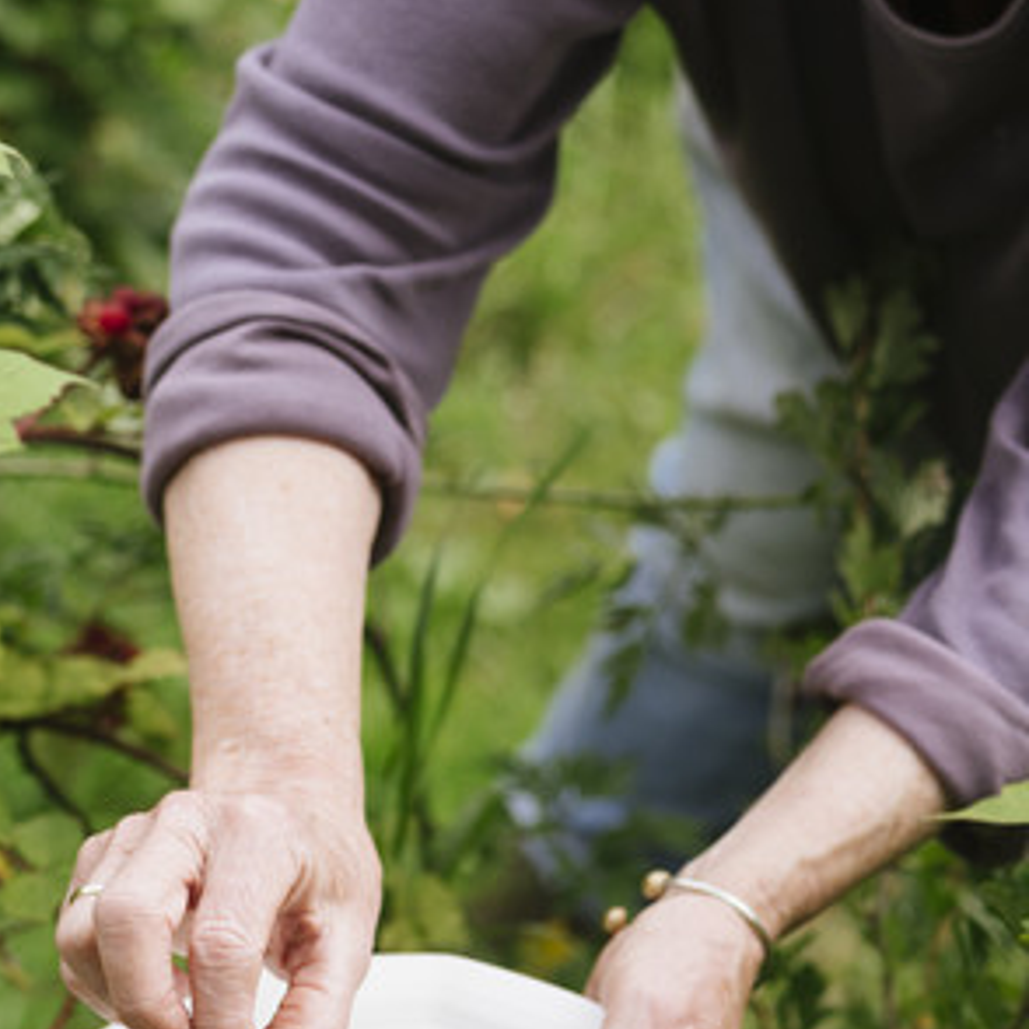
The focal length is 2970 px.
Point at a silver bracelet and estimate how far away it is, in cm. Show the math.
Position in the image: (708, 890)
Edges: (649, 873), (768, 932)
Apparent size = √((768 - 649)² + (932 - 873)²) = 133 px
True size ≈ 5.0 cm
Depth = focal length · true size / apparent size = 2970 · 5.0 / 133 = 111.7 cm
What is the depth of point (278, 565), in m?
1.112
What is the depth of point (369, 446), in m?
1.163
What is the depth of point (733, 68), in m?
1.285
